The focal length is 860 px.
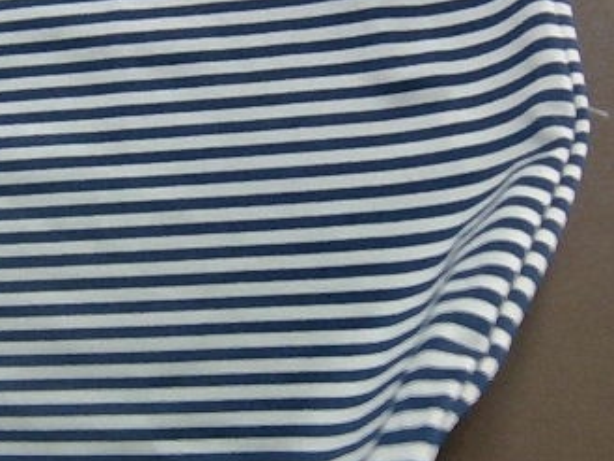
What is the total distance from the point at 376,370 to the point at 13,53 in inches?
5.17

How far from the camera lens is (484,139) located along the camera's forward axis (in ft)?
0.724

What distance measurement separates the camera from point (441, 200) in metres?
0.220

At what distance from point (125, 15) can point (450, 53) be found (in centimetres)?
8.9

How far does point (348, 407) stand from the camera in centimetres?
21.0

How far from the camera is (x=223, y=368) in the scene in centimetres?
22.0

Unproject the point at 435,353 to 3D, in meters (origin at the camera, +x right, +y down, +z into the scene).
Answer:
(0.029, 0.028, 0.199)

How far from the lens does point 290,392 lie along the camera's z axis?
0.214 m

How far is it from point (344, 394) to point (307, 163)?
60mm

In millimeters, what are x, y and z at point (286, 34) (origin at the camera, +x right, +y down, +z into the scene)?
(-6, -53, 231)

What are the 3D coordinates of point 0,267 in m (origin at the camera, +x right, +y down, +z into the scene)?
(-0.083, 0.010, 0.232)

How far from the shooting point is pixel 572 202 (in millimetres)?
216

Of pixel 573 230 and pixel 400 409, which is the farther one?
pixel 573 230

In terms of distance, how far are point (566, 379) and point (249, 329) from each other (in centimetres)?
7.9

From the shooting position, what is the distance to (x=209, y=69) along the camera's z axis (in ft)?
0.760

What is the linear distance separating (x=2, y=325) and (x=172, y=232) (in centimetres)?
5.2

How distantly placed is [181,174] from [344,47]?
55mm

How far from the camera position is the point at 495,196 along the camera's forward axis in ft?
0.708

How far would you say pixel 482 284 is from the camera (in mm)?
203

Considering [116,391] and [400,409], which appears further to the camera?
[116,391]
